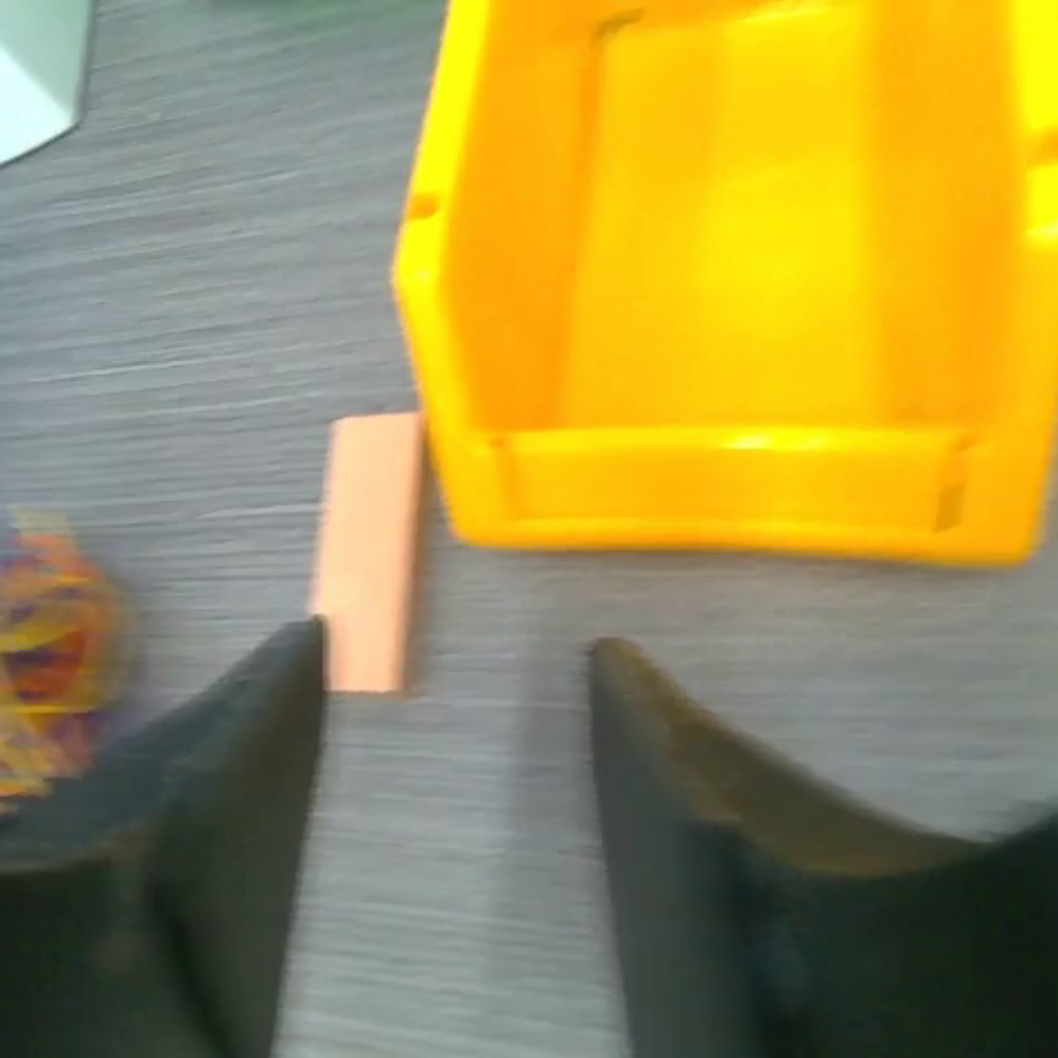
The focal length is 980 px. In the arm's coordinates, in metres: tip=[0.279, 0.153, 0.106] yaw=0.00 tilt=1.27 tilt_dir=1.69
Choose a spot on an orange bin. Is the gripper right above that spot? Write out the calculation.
Orange bin: pixel (756, 201)
Where the gripper would land: (602, 748)
Offset right in the image: about 0.050 m
Offset up in the image: about 0.140 m
Image right, in the arm's axes = (cos(yaw), sin(yaw)) = (cos(0.00), sin(0.00)) = (1.000, 0.000)
Image up, in the arm's axes = (-sin(yaw), cos(yaw)) = (0.000, 1.000)
Move = offset right * image right + offset up * image up = 0.050 * (1.000, 0.000) + 0.140 * (0.000, 1.000) = (0.050, 0.140) m
Target = tip + move = (0.279, 0.153) + (0.050, 0.140) = (0.329, 0.293) m
Distance to move = sqrt(0.050^2 + 0.140^2) = 0.149 m
Lined up (within 0.02 m)? 0.149 >= 0.02, so no
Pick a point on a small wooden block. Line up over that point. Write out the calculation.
Small wooden block: pixel (371, 497)
Where the gripper would land: (602, 748)
Offset right in the image: about -0.055 m
Offset up in the image: about 0.067 m
Image right, in the arm's axes = (cos(yaw), sin(yaw)) = (cos(0.00), sin(0.00)) = (1.000, 0.000)
Image up, in the arm's axes = (-sin(yaw), cos(yaw)) = (0.000, 1.000)
Move = offset right * image right + offset up * image up = -0.055 * (1.000, 0.000) + 0.067 * (0.000, 1.000) = (-0.055, 0.067) m
Target = tip + move = (0.279, 0.153) + (-0.055, 0.067) = (0.224, 0.220) m
Distance to move = sqrt((-0.055)^2 + 0.067^2) = 0.087 m
Lined up already (within 0.02 m)? 0.087 >= 0.02, so no
